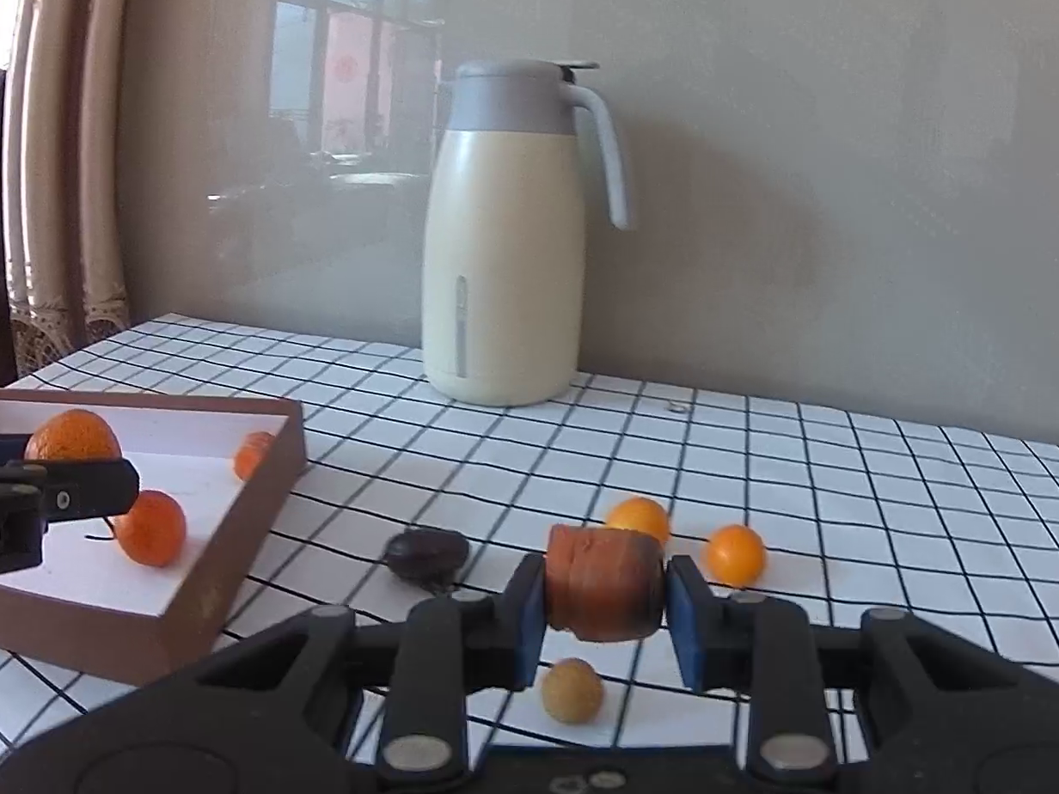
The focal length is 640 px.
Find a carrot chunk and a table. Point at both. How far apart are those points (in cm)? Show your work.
Carrot chunk: at (603, 585), depth ≈ 13.0 cm
Table: at (926, 523), depth ≈ 39.3 cm
Difference across the image ≈ 21.8 cm
Depth difference = 39.3 − 13.0 = 26.3 cm
Straight-line distance = √(difference across the image² + depth difference²) = √(21.8² + 26.3²) = 34.2 cm
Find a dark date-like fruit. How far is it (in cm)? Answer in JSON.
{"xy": [429, 555], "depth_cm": 29.4}
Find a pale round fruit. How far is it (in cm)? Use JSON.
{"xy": [573, 691], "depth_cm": 22.8}
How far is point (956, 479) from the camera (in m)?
0.46
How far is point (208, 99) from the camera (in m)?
0.59
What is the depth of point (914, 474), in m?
0.46
